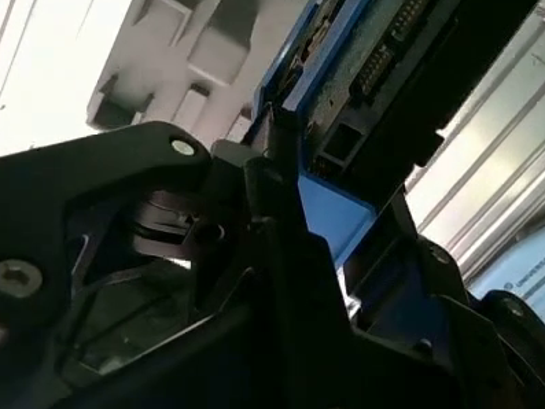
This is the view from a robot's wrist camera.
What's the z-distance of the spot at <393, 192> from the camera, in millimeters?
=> 130
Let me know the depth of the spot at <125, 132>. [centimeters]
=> 10.5
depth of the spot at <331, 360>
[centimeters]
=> 7.3
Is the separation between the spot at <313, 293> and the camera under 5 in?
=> Yes
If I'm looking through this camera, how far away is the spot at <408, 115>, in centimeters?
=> 12.2
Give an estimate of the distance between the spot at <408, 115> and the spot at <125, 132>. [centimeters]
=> 6.1
